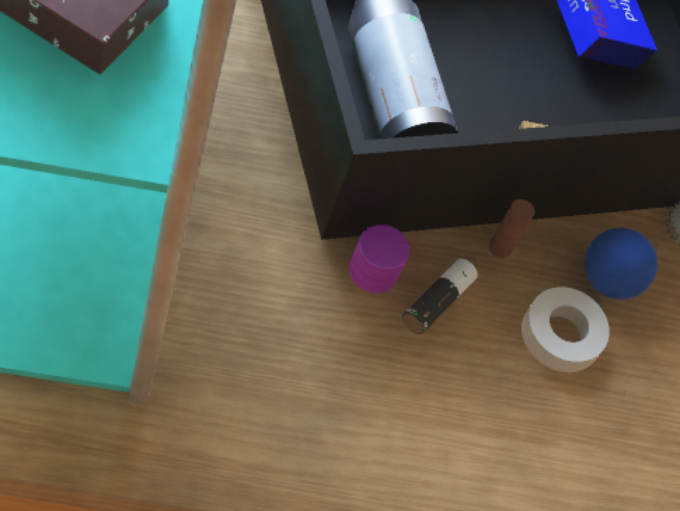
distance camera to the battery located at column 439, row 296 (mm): 1075
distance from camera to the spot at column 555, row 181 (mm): 1108
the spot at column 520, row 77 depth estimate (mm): 1228
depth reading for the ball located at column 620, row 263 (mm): 1089
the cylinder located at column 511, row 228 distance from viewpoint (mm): 1094
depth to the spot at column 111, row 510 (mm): 984
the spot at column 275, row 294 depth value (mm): 1071
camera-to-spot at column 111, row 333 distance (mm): 1017
